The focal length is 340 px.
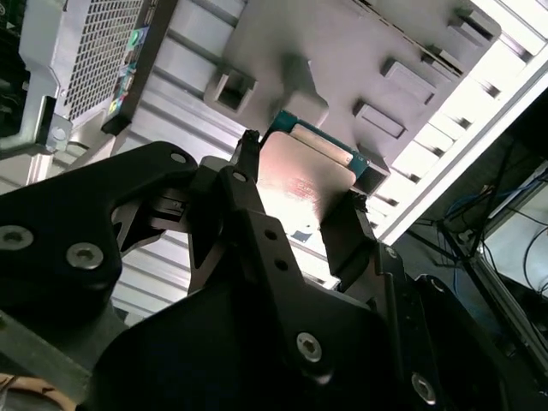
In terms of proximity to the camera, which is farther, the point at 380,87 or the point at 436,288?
the point at 380,87

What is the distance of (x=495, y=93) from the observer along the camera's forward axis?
35.1cm

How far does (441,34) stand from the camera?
0.314 metres

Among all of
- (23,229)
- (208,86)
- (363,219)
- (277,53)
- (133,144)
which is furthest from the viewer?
(133,144)

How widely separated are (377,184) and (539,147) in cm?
105.6

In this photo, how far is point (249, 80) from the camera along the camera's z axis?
13.14 inches

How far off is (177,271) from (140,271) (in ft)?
0.179

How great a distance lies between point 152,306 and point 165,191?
0.498 m

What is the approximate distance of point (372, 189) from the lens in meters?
0.364

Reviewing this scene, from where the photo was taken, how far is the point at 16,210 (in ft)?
0.213

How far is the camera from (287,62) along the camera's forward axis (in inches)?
13.07

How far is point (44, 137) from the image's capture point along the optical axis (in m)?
0.221

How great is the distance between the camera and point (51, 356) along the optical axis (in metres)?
0.057

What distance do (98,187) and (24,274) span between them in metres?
0.029

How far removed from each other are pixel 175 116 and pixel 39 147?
0.167 metres

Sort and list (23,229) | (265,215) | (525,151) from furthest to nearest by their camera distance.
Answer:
(525,151), (265,215), (23,229)

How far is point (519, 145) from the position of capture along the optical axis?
1246 millimetres

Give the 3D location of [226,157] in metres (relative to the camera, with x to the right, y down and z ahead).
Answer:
(-0.053, -0.054, 0.396)

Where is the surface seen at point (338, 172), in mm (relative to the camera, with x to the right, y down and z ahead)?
(28, -13, 143)

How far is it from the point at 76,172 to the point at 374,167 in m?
0.310

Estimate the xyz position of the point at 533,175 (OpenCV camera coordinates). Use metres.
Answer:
(0.824, -0.089, 1.062)

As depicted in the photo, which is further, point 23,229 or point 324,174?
point 324,174
